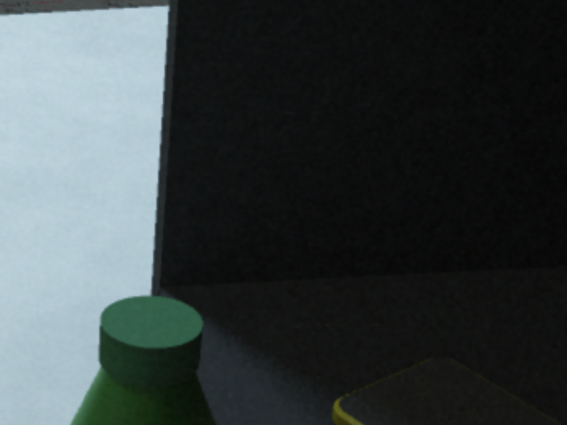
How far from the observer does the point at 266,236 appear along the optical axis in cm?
68.7

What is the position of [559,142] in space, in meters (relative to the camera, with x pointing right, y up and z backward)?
(0.131, 0.033, -0.709)

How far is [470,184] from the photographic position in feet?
2.315

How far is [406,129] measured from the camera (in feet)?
2.238

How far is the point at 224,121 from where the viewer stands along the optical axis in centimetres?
65.4

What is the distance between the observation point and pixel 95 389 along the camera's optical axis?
0.428 metres

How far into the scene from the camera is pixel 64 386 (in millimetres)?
630

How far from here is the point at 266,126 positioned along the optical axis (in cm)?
66.1

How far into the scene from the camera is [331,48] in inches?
25.71

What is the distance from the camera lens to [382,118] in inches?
26.61
